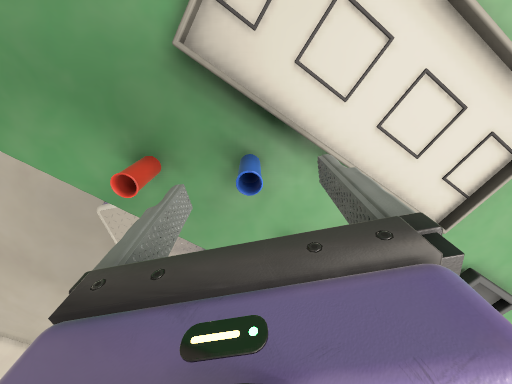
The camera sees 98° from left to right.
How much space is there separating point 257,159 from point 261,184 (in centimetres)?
4.6

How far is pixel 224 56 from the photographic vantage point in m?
0.190

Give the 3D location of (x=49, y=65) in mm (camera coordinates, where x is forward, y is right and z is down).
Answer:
(198, -184, -113)

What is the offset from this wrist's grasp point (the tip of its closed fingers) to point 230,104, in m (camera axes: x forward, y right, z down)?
(0.028, -0.021, -0.077)

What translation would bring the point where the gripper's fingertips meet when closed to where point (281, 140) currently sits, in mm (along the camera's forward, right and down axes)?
(44, 30, -46)

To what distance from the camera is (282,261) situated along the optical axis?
6.5cm

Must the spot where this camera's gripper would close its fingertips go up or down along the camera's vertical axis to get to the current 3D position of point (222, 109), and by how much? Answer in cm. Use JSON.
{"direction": "up", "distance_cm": 7.3}

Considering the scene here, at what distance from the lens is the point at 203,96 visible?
21.1 centimetres

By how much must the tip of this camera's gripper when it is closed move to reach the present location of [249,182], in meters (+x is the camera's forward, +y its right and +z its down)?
(0.031, -0.003, -0.002)

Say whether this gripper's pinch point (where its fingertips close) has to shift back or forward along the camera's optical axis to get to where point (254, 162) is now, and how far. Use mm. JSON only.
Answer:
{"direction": "forward", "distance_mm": 26}

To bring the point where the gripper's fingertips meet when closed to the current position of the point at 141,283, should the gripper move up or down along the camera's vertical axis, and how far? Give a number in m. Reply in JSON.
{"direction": "down", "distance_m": 0.036}

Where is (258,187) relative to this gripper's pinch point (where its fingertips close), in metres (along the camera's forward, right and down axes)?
(0.010, 0.006, 0.003)

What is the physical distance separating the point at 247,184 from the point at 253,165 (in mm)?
20

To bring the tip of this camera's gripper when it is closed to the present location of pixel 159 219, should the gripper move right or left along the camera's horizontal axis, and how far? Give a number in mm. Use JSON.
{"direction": "left", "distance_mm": 56}

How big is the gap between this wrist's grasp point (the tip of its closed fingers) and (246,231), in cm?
10.7

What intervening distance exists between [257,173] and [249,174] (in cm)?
5.1

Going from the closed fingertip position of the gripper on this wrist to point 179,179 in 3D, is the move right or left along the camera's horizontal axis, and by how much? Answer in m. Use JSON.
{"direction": "left", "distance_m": 0.081}

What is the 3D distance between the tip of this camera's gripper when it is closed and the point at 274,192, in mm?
73

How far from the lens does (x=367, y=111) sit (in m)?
0.211

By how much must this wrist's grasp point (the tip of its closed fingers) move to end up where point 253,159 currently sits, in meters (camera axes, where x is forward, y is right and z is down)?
(0.033, 0.001, -0.025)
